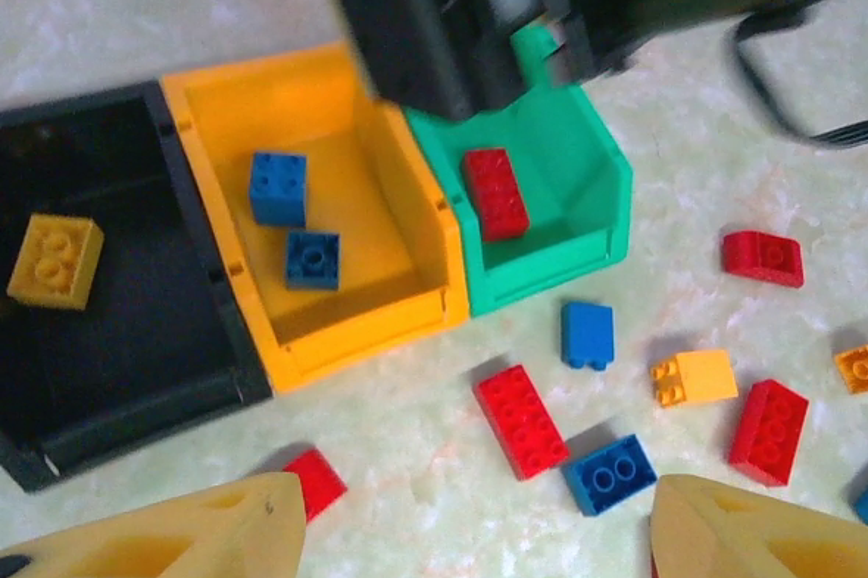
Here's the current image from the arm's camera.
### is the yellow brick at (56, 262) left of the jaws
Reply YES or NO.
YES

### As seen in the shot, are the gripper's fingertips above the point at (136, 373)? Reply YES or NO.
NO

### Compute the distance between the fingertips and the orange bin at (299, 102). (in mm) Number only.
327

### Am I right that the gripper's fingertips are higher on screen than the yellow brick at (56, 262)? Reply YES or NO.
NO

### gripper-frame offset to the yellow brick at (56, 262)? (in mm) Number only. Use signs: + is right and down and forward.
(-236, 72, 212)

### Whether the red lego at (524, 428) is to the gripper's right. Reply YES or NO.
YES

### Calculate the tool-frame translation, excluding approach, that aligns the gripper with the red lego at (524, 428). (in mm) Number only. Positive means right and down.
(27, 173)

